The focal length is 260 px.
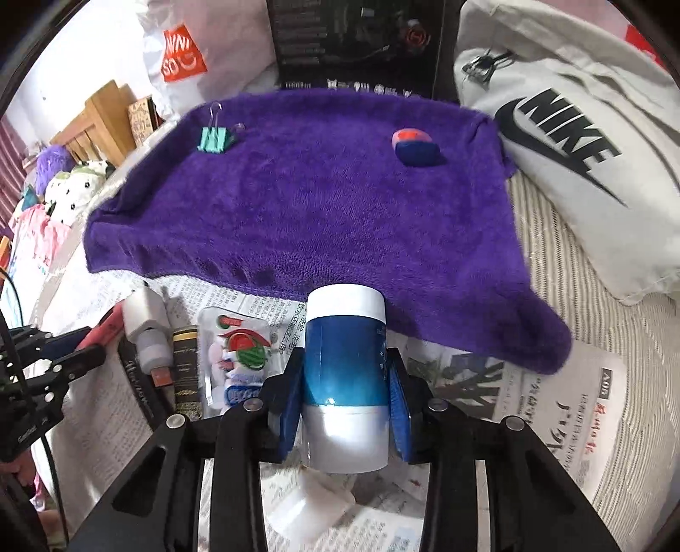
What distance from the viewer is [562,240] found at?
16.0 cm

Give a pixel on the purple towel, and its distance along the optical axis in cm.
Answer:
(306, 200), 17.5 cm

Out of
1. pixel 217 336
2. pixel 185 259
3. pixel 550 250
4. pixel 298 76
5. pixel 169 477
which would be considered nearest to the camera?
pixel 169 477

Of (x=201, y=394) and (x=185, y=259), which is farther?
(x=185, y=259)

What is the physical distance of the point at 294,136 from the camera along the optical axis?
216mm

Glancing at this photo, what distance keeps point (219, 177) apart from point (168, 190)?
6.1cm

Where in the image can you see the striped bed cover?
(595, 297)

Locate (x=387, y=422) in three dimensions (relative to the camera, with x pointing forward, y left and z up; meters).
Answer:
(0.089, -0.016, -0.051)

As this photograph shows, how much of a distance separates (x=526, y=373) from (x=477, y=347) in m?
0.04

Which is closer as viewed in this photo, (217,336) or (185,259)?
(217,336)

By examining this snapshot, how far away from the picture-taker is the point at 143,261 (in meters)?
0.15

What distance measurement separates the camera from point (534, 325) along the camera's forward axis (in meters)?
0.10

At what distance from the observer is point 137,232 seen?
0.444 feet

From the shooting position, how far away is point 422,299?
0.352 ft

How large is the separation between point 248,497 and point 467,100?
333 mm

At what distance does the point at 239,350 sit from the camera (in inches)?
4.11

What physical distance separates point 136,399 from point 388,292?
17.0cm

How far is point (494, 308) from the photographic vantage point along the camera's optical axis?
0.331ft

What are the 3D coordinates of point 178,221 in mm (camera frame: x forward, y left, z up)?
(177, 136, 55)
